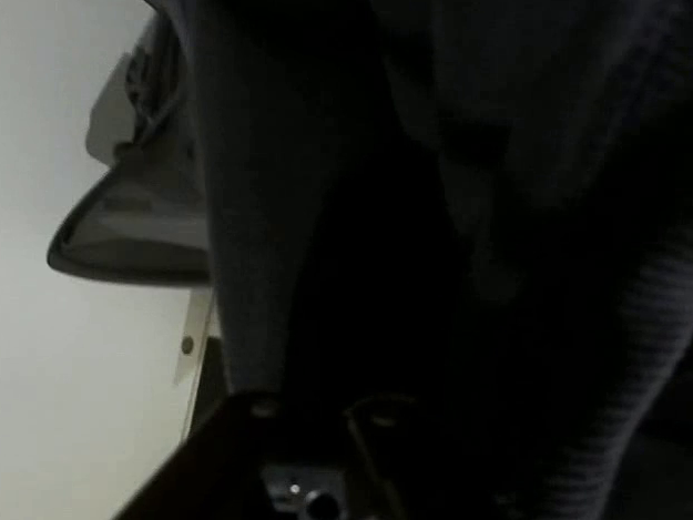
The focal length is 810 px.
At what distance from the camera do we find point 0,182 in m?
1.71

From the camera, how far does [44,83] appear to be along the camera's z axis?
1910mm

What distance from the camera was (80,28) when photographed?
2059 mm

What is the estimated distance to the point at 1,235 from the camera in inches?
65.70

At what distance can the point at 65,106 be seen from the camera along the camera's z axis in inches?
77.30

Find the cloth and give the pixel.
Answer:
[471,181]

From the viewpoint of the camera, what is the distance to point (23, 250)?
1.72 metres

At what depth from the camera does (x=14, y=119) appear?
1800 mm
